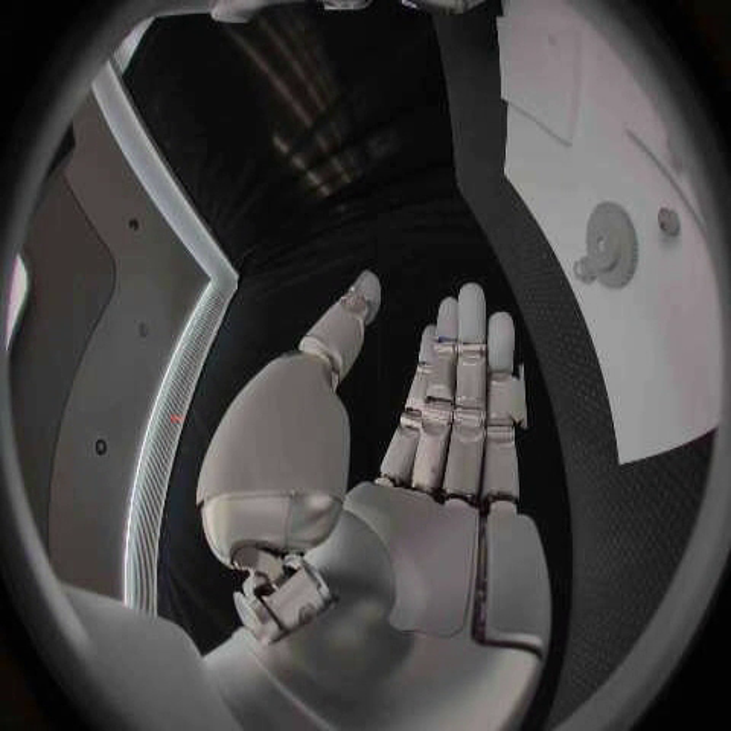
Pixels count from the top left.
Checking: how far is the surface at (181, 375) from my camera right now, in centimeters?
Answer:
roughly 115.2 centimeters
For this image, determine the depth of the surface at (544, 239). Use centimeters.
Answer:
roughly 19.7 centimeters
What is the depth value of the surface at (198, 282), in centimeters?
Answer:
roughly 129.7 centimeters
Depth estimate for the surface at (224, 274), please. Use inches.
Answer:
roughly 57.9 inches
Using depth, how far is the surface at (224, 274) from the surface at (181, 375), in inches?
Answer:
roughly 30.1 inches
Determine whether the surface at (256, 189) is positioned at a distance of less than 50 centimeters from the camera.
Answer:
no
